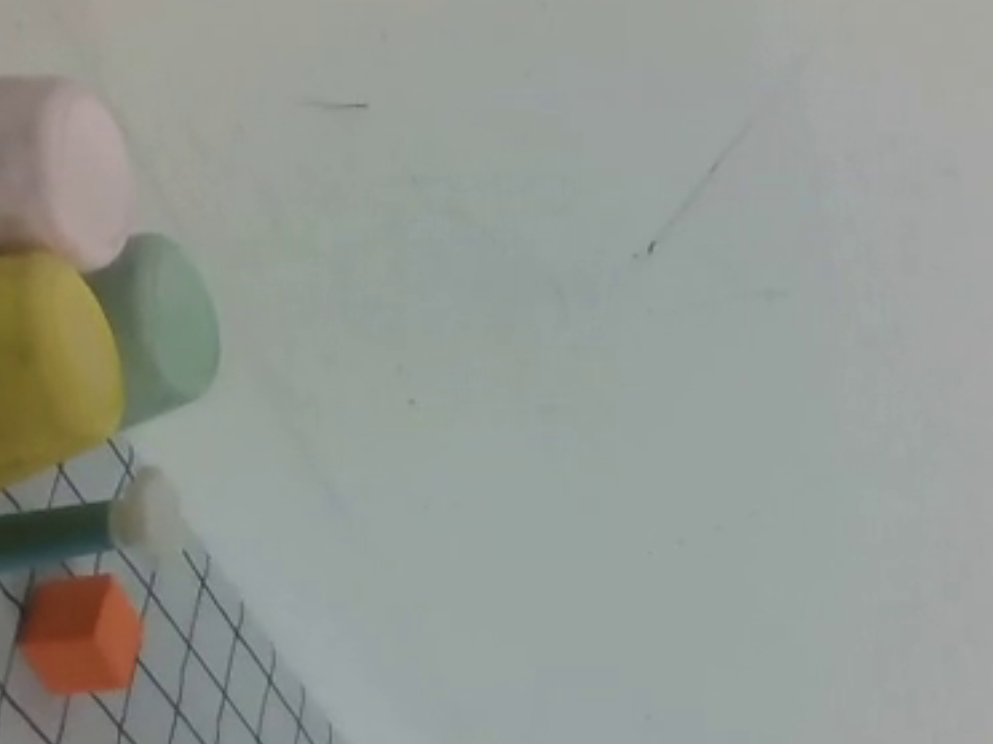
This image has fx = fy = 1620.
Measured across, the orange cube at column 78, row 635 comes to 0.05 metres.
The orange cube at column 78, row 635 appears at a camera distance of 0.73 metres.
